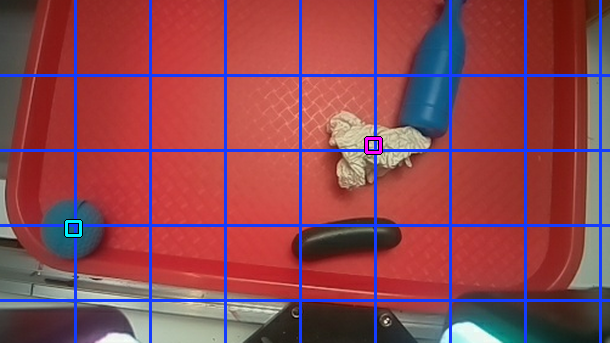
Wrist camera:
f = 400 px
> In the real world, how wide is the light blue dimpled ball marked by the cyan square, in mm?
40 millimetres
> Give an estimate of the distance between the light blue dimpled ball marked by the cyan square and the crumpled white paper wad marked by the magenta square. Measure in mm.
203 millimetres
